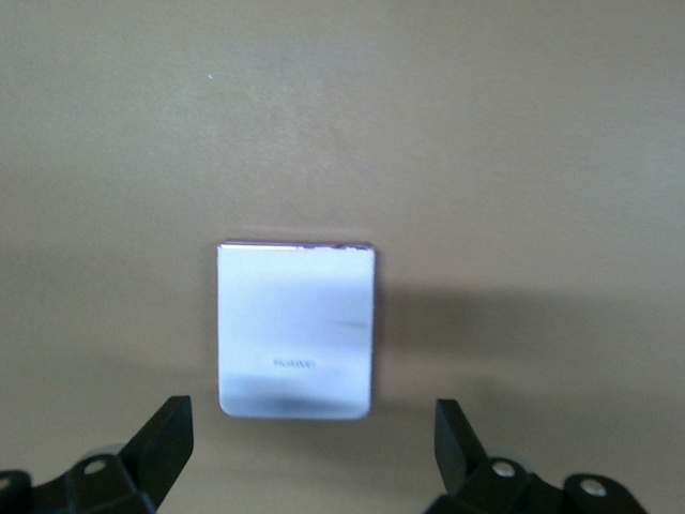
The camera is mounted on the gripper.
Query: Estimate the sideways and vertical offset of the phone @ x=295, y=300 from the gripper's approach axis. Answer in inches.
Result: Shift 0.5 inches left and 1.4 inches up.
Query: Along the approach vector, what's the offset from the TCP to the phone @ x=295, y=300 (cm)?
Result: 3.9 centimeters forward.
